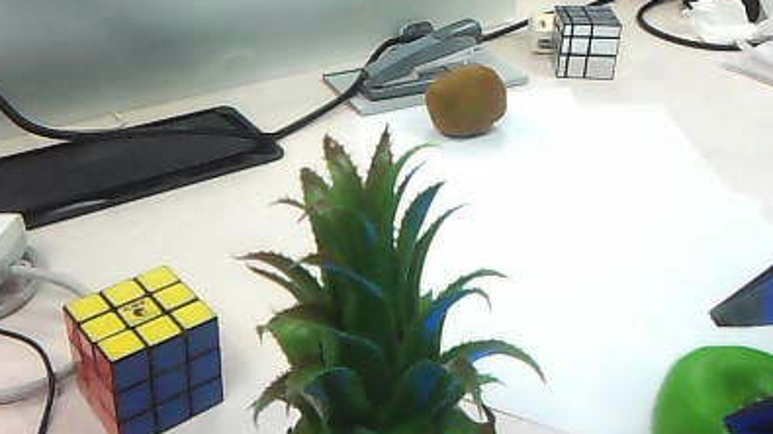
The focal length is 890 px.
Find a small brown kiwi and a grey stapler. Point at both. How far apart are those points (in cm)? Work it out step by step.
Small brown kiwi: at (466, 98), depth ~ 74.4 cm
Grey stapler: at (402, 73), depth ~ 82.1 cm
Offset in the image plane ~ 6.2 cm
Depth offset = 82.1 - 74.4 = 7.7 cm
Total distance = sqrt(offset in the image plane**2 + depth offset**2) = sqrt(6.2**2 + 7.7**2) = 9.9 cm
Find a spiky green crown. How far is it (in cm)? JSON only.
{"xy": [376, 386], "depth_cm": 27.9}
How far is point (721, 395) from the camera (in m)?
0.406
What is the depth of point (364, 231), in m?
0.267
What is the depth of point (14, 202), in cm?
63.7
